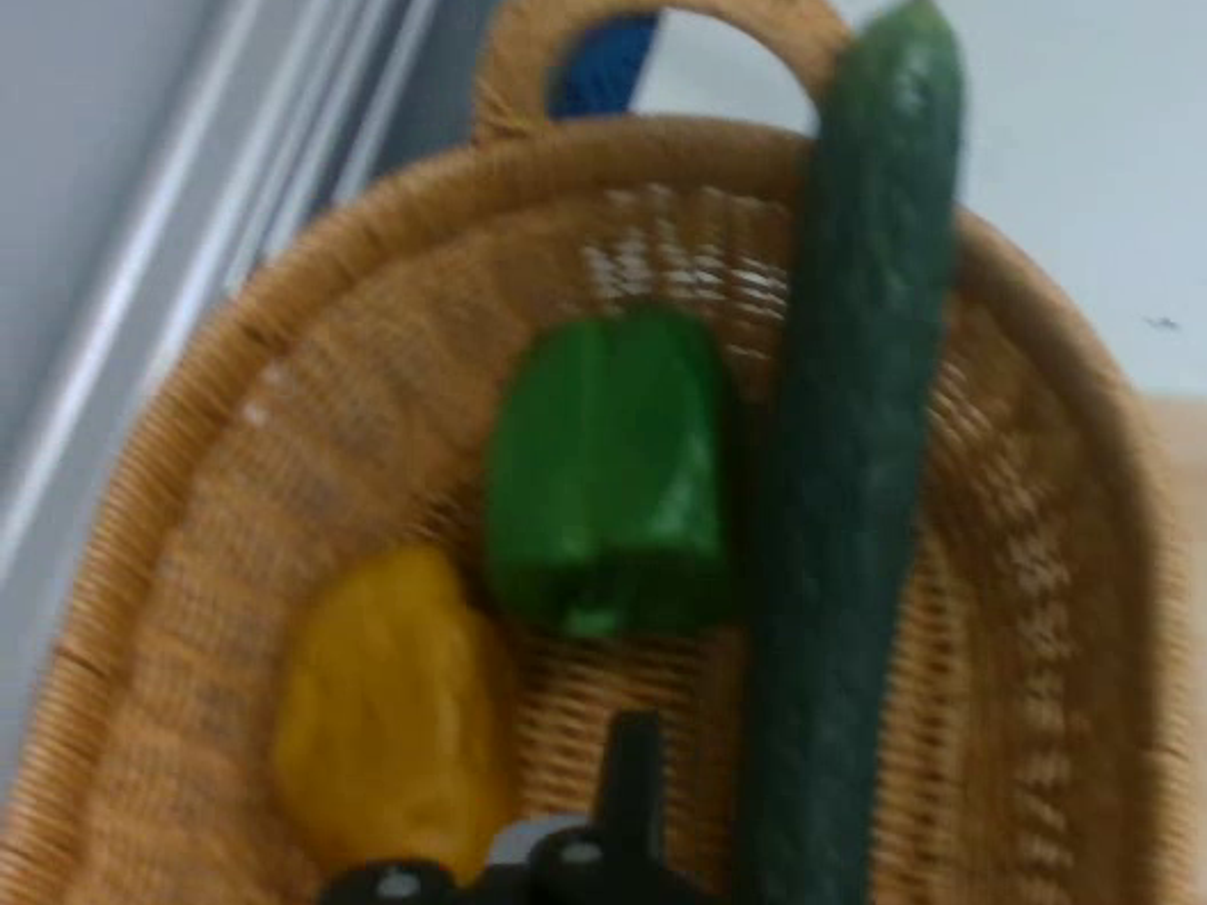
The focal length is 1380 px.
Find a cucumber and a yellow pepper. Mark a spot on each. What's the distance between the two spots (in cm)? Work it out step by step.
Cucumber: pixel (853, 483), depth: about 31.0 cm
Yellow pepper: pixel (396, 711), depth: about 33.4 cm
Offset across the image: about 12.1 cm
Depth offset = 33.4 - 31.0 = 2.4 cm
Straight-line distance = sqrt(offset across the image^2 + depth offset^2) = sqrt(12.1^2 + 2.4^2) = 12.3 cm
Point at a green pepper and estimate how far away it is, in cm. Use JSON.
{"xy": [613, 478], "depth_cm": 33.3}
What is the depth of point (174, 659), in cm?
36.1
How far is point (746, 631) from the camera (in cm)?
32.4
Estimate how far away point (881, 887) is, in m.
0.36
